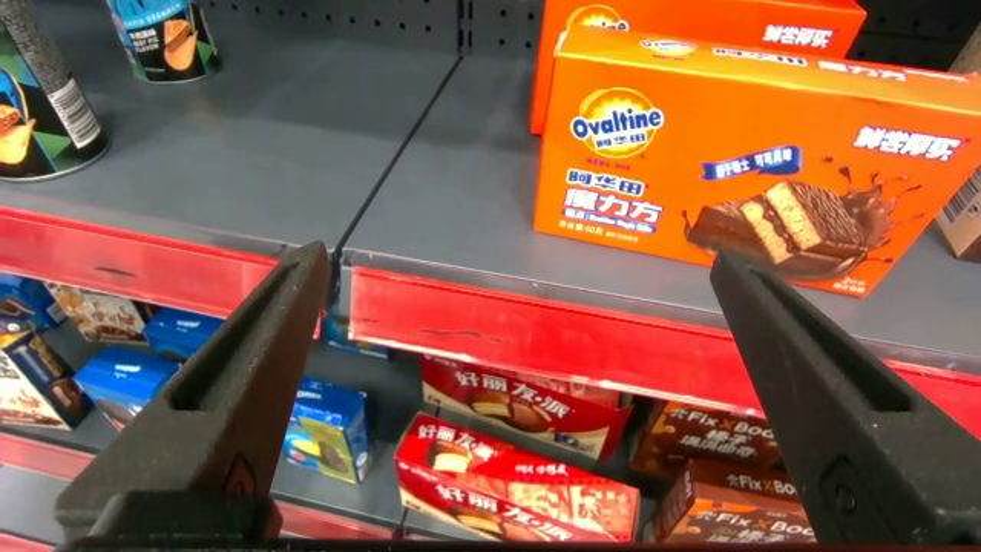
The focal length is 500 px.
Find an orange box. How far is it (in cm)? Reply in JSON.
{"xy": [788, 158], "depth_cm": 22.1}
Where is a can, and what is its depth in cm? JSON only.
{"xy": [161, 28], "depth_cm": 37.9}
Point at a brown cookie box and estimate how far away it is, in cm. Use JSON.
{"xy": [730, 503], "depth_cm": 43.5}
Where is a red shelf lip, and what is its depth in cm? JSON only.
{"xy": [635, 353], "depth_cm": 25.1}
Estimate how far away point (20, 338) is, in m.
0.555
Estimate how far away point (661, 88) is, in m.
0.216
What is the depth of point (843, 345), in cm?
8.6
